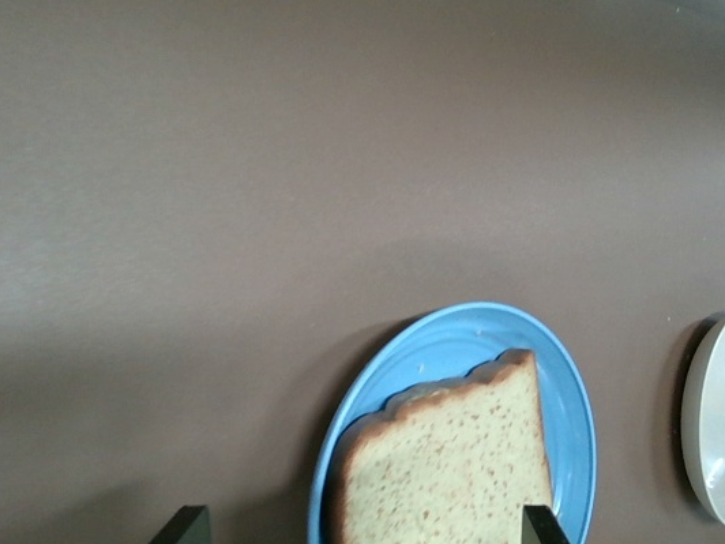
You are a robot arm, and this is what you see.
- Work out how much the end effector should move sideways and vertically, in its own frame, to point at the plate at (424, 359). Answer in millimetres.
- 22 millimetres right; 29 millimetres up
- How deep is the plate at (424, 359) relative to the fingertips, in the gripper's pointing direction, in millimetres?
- 118 millimetres
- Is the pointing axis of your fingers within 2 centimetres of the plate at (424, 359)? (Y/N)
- N
